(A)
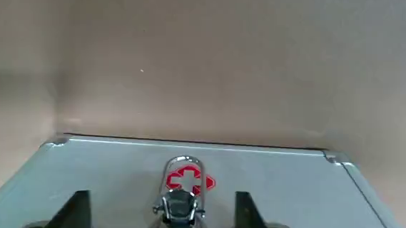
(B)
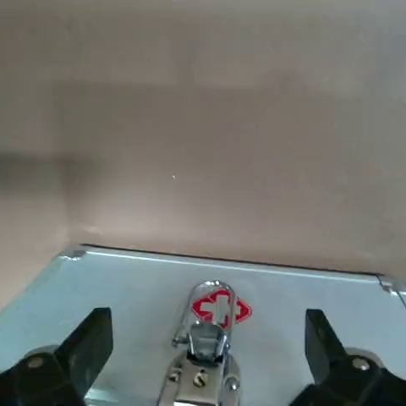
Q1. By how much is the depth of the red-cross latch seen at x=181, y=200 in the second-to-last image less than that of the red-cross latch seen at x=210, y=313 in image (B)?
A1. 4.8 cm.

